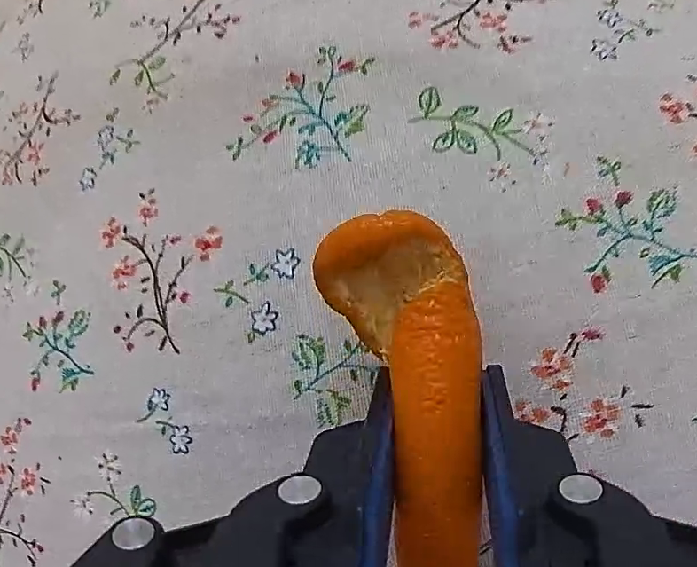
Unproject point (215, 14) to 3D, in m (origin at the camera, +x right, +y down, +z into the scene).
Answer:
(-0.060, -0.111, 0.207)

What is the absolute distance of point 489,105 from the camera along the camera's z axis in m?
0.168

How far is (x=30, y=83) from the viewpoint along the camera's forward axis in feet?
0.761

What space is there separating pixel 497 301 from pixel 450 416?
5.7cm

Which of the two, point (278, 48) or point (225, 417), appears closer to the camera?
point (225, 417)

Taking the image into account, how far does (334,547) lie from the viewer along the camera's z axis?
0.244 feet

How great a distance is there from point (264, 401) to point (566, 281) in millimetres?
95

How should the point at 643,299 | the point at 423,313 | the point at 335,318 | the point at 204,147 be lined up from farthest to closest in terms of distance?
the point at 204,147, the point at 335,318, the point at 643,299, the point at 423,313

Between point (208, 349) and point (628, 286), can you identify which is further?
point (208, 349)

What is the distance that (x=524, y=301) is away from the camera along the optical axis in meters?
0.148

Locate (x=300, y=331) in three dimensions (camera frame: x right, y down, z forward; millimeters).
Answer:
(-15, 14, 164)

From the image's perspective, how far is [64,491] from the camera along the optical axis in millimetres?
173

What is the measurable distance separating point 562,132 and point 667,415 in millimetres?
93

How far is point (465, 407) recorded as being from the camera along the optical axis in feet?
0.341

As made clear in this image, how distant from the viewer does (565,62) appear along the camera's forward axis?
6.52 inches

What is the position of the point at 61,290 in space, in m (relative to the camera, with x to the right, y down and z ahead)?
(-0.114, 0.004, 0.196)

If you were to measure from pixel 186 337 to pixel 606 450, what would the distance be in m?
0.132

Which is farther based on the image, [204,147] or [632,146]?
[204,147]

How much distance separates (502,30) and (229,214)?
116 mm

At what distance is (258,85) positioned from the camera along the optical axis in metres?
0.193

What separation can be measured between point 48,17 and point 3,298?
156 mm

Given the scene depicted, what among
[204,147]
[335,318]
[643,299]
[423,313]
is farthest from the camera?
[204,147]

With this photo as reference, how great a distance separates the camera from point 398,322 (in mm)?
117
